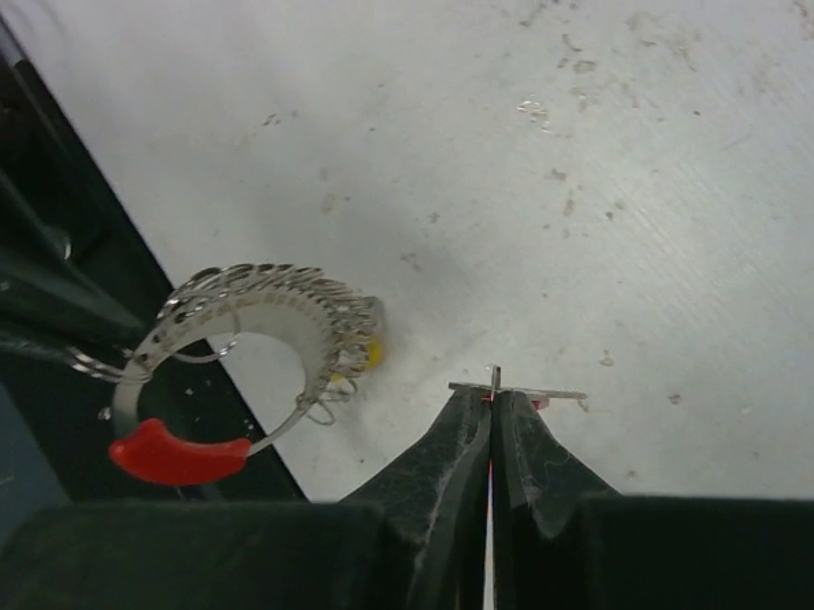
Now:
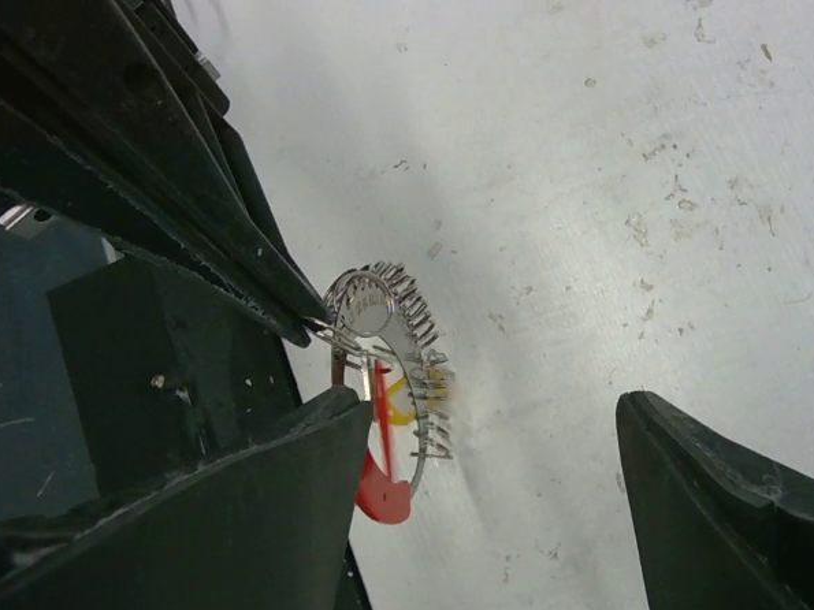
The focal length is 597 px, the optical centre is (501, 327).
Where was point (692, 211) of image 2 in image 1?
[593, 71]
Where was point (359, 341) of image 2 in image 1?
moved
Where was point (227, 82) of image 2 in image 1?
[82, 87]
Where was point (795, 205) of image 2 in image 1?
[712, 26]
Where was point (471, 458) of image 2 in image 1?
[420, 414]
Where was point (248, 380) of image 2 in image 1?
[188, 390]
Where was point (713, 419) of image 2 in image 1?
[668, 305]
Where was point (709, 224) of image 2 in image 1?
[615, 82]
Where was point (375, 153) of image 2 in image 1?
[242, 116]
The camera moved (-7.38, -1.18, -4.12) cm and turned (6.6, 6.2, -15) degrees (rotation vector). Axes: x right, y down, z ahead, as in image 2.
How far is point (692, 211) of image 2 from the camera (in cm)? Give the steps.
Match in image 1: (593, 71)
Lens distortion: small
With the camera's turn undone = (593, 71) rotated by (-6.6, -6.2, 15) degrees = (577, 174)
Disparity in x = 577 − 692 = -115 px
Pixels from centre = 577 − 501 = 76 px
Depth = (focal length × move right − pixels from centre × move ahead) / disparity = (597 × (-7.38) − 76 × (-4.12)) / (-115) = (-4405.86 − (-313.12)) / (-115) = -4092.74 / (-115) = 35.6 cm
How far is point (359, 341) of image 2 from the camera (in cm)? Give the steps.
Match in image 1: it moved, so can't triangulate
Depth ≈ 19.8 cm
